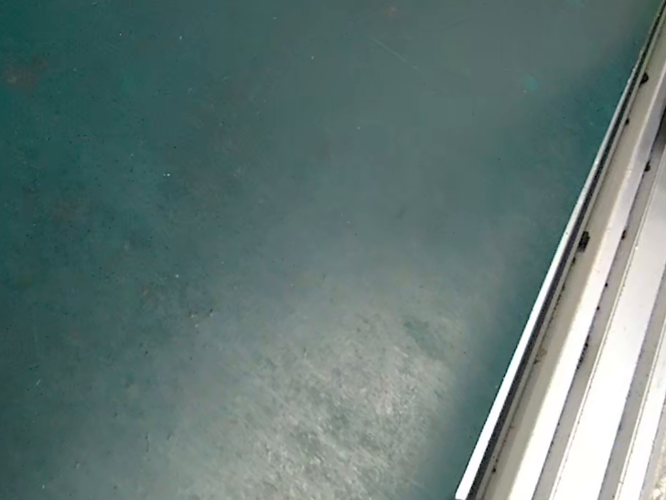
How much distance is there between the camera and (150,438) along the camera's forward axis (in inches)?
9.17

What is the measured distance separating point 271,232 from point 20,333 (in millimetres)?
116

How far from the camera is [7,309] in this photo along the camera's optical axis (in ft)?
0.714

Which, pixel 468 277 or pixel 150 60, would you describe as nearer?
pixel 150 60

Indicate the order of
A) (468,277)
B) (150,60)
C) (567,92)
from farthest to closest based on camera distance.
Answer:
1. (567,92)
2. (468,277)
3. (150,60)

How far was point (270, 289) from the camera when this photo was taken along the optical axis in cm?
27.4

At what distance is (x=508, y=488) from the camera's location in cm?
30.3

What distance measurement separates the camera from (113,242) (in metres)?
0.245

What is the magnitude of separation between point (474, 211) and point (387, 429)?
0.119m

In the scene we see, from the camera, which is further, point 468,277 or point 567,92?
point 567,92

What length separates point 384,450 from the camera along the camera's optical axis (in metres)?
0.280

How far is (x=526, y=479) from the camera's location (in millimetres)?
309

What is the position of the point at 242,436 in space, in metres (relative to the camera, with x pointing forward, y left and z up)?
(0.251, 0.038, -0.069)

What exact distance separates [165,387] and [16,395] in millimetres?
57

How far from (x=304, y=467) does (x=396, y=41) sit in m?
0.217

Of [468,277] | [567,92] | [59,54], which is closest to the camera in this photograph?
[59,54]

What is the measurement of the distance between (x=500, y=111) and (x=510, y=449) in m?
0.171

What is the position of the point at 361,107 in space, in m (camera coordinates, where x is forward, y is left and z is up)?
(0.327, -0.013, 0.070)

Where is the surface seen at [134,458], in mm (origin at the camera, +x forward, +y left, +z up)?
(228, 76, -73)

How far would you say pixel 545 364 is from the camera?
336mm

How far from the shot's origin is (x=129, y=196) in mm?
253

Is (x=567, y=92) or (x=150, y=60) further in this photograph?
(x=567, y=92)

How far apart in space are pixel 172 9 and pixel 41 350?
0.166 meters
